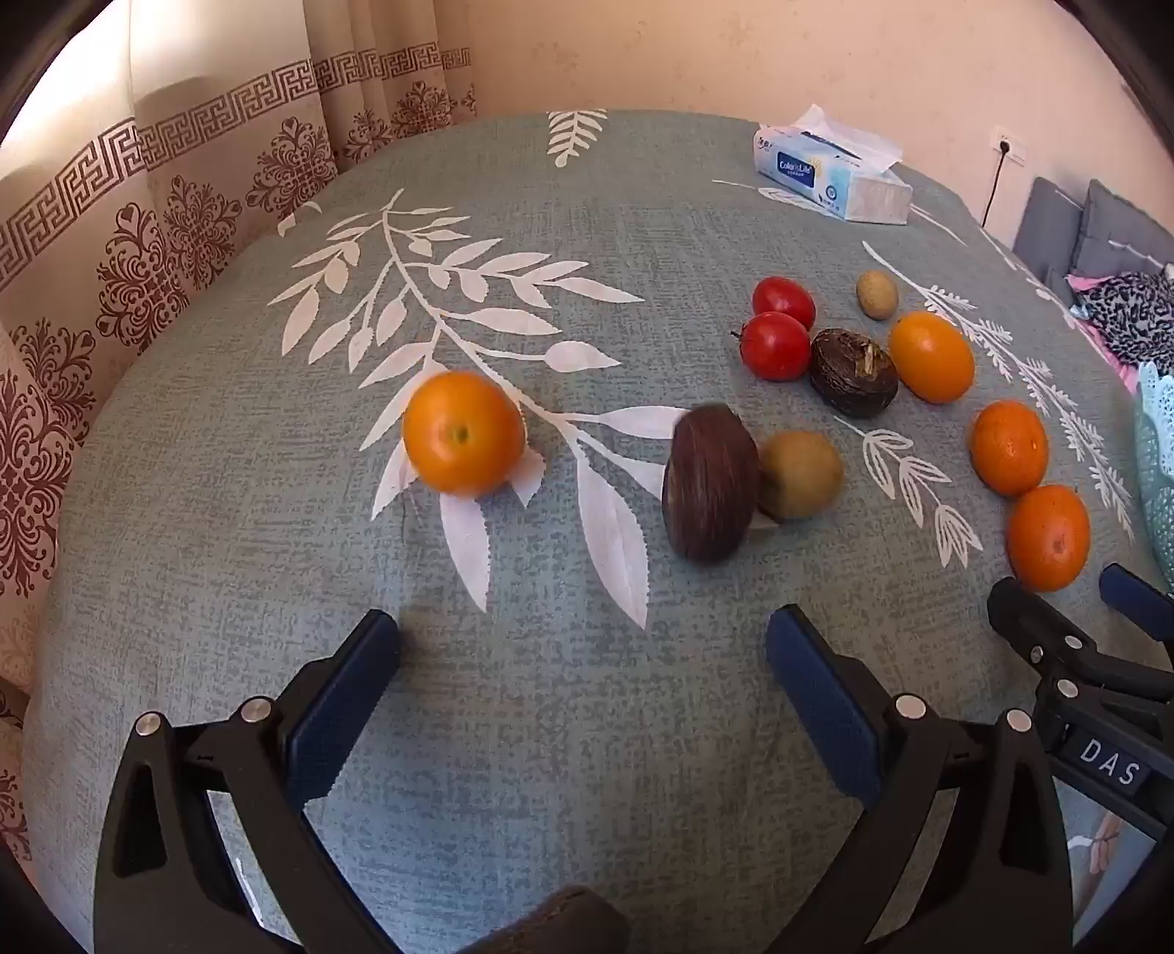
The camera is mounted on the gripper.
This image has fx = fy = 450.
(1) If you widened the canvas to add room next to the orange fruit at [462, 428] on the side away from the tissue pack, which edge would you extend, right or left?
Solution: left
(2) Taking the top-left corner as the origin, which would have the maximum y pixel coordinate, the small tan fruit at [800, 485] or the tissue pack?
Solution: the small tan fruit
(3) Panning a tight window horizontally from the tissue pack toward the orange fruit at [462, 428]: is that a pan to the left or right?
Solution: left
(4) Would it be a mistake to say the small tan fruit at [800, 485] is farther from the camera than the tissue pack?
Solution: yes
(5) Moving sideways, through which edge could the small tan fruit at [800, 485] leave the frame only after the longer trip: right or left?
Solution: left
